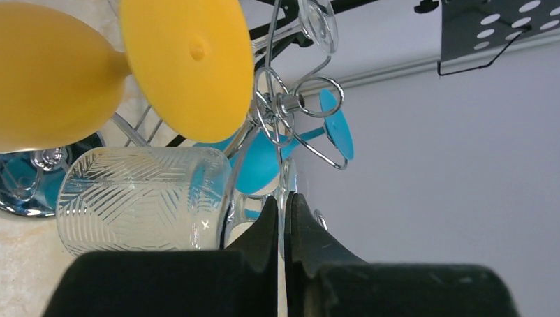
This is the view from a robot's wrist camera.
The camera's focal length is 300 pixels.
* **est. distance the surface at (x=213, y=91) to the surface at (x=7, y=136):** 10.8 cm
* **the surface at (x=213, y=91) depth value:** 12.7 cm
* **the surface at (x=500, y=83) camera distance:** 74.1 cm
* **sensor-to-surface at (x=380, y=224) distance:** 82.5 cm
* **closer to viewer the surface at (x=400, y=194) vs the surface at (x=7, y=136):** the surface at (x=7, y=136)
